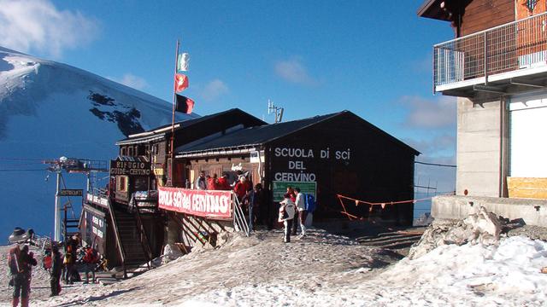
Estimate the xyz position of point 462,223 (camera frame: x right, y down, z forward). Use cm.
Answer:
(398, 146, 1048)

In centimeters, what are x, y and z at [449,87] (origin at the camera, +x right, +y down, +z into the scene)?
(464, -175, 1317)

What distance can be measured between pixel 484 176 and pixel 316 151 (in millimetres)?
8723

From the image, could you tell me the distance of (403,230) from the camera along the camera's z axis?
18.5m

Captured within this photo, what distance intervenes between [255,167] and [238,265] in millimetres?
8064

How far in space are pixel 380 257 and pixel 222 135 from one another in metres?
19.6

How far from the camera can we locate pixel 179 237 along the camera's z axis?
2405 cm

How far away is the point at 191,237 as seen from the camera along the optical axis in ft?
72.3

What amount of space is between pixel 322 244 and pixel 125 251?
515 inches

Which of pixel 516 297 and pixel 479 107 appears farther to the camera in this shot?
pixel 479 107

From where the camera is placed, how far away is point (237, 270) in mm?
11820

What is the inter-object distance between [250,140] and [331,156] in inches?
140

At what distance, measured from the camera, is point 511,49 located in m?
12.6

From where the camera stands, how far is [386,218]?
22.9 meters

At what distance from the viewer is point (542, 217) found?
10.4 meters

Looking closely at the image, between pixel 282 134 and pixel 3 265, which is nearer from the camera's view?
pixel 282 134

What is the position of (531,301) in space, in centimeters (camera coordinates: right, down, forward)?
(344, 198, 666)

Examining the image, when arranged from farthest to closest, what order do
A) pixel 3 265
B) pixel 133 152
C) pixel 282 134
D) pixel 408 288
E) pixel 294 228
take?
1. pixel 133 152
2. pixel 3 265
3. pixel 282 134
4. pixel 294 228
5. pixel 408 288

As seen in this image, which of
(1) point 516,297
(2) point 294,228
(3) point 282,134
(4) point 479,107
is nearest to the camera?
(1) point 516,297

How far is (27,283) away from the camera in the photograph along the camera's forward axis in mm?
11930

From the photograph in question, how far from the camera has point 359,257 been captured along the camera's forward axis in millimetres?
12141

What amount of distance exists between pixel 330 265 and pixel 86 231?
2606 cm

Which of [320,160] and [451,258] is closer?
[451,258]
